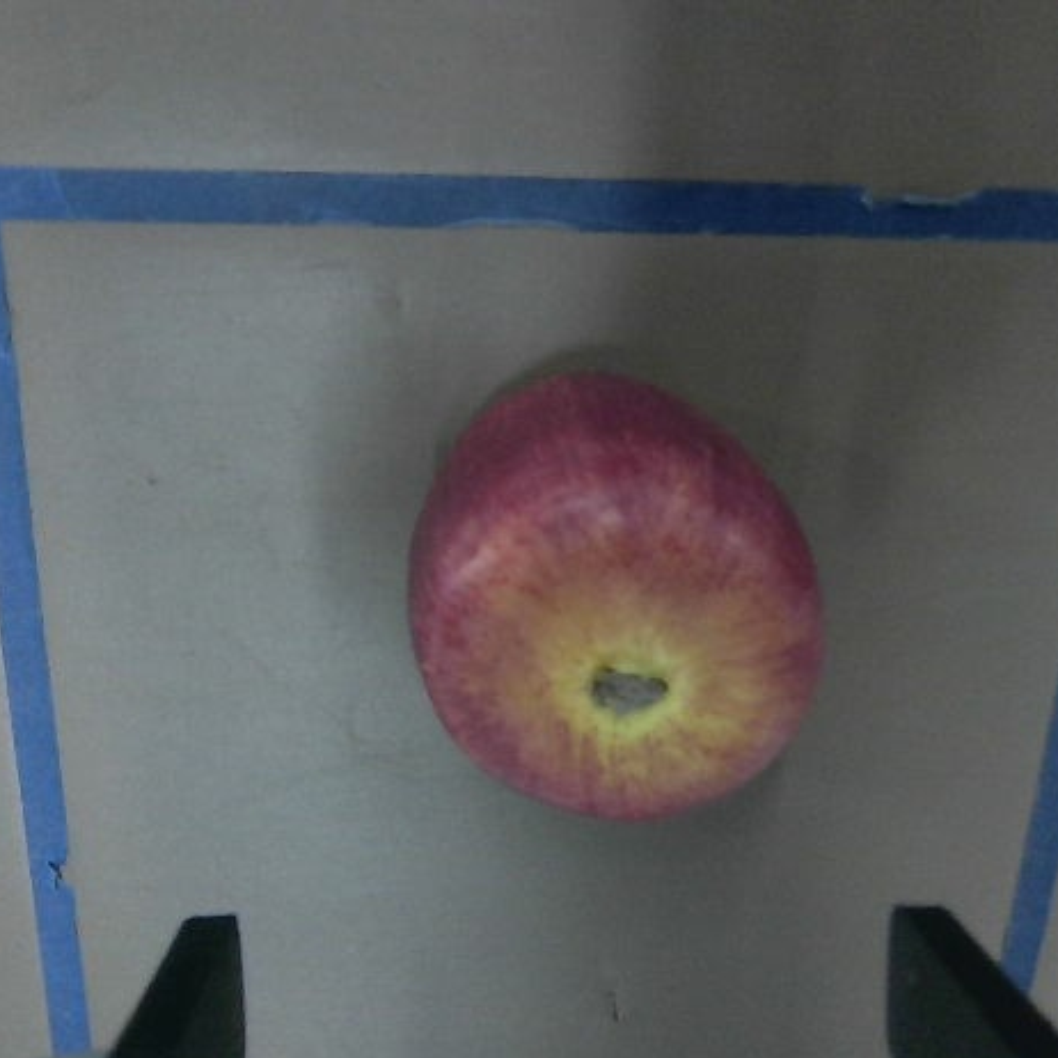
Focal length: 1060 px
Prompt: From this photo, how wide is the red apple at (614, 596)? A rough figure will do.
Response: ~7 centimeters

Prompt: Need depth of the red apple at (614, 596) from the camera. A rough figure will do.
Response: ~17 centimeters

